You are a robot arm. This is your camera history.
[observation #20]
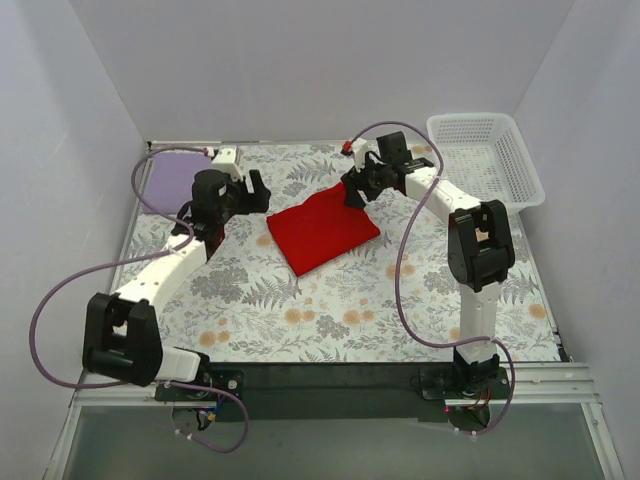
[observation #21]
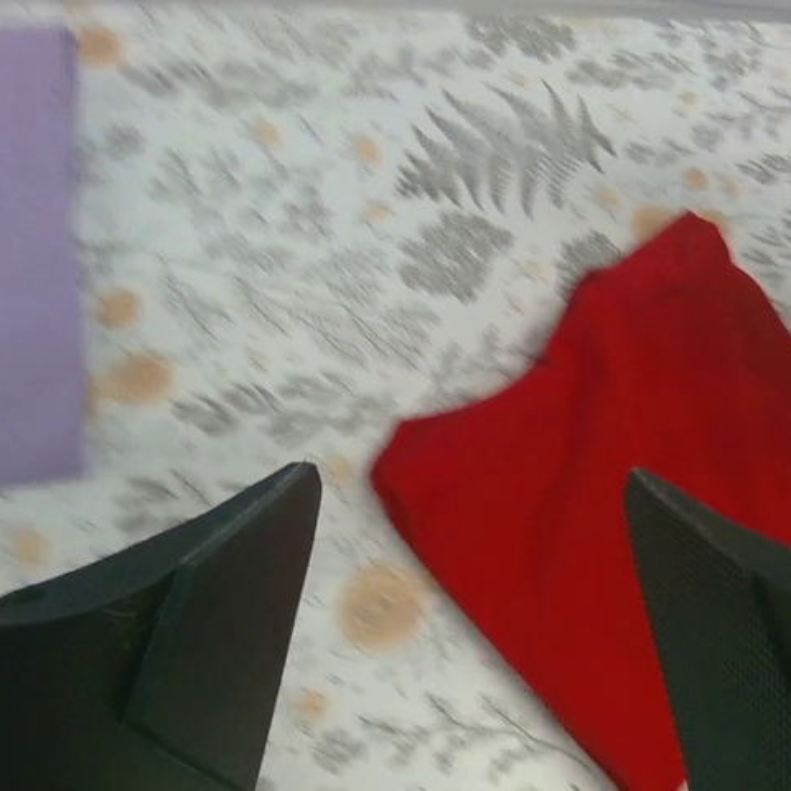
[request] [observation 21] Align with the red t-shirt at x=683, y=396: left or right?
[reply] Right.
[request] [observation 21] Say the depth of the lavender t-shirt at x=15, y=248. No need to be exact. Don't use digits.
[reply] Twenty-nine centimetres.
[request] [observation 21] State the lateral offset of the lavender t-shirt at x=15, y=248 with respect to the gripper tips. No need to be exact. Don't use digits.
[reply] Left by twenty-one centimetres.
